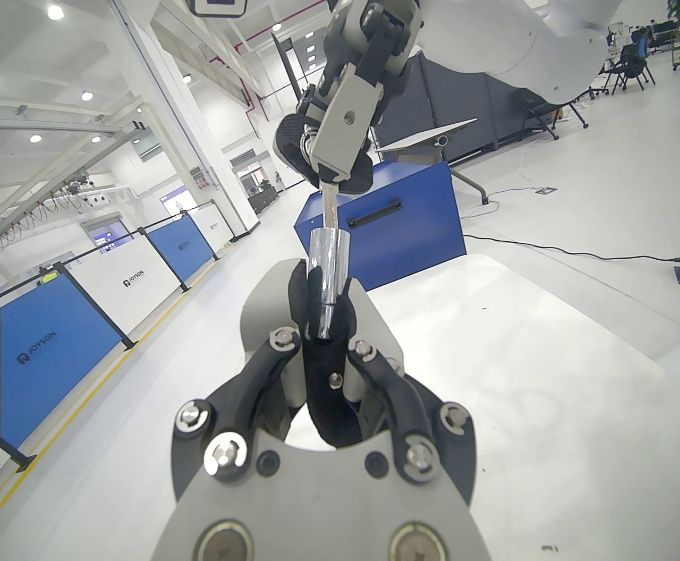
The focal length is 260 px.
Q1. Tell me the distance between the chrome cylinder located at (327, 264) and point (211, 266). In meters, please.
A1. approximately 5.46 metres

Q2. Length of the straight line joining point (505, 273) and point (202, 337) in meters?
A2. approximately 2.48 metres

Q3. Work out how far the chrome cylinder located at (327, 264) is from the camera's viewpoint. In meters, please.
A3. approximately 0.11 metres

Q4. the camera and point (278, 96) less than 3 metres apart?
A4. no

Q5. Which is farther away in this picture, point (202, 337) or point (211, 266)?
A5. point (211, 266)

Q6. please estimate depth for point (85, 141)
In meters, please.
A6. approximately 4.62 metres

